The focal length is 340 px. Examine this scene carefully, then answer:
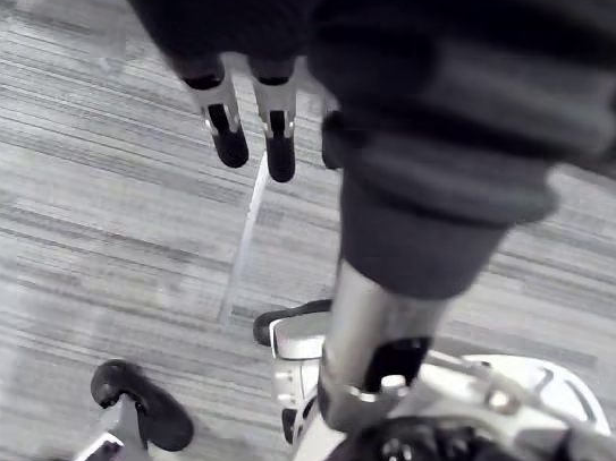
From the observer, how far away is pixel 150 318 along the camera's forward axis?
1.822ft

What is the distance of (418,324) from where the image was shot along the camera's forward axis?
0.253 ft

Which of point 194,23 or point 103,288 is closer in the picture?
point 194,23

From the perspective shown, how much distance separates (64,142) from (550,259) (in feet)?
2.719

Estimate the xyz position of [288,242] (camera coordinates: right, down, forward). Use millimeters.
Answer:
(-31, 20, 567)

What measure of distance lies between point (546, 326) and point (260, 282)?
0.490 metres

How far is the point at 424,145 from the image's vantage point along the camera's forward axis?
1.94 inches

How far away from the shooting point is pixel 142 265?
0.558 m

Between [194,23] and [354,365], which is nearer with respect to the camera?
[194,23]

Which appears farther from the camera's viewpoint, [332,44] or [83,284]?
[83,284]

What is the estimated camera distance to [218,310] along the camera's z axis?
55.9cm

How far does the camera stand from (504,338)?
0.575m

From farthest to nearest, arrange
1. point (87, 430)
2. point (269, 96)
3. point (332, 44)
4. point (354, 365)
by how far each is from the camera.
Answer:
point (87, 430), point (269, 96), point (354, 365), point (332, 44)

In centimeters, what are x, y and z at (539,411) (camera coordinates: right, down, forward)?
(8.2, 6.4, 12.0)

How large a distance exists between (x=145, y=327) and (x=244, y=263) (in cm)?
18.4

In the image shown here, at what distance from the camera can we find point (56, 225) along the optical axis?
55.7 cm

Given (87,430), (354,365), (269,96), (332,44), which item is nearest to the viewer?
(332,44)

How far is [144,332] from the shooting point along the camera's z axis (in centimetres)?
55.4

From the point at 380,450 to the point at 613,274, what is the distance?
71.0cm

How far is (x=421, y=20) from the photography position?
0.041 meters

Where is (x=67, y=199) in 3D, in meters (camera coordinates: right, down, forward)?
(-0.380, -0.049, 0.559)

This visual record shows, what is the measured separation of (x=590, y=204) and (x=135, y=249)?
77.3cm

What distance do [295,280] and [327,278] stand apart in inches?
2.07
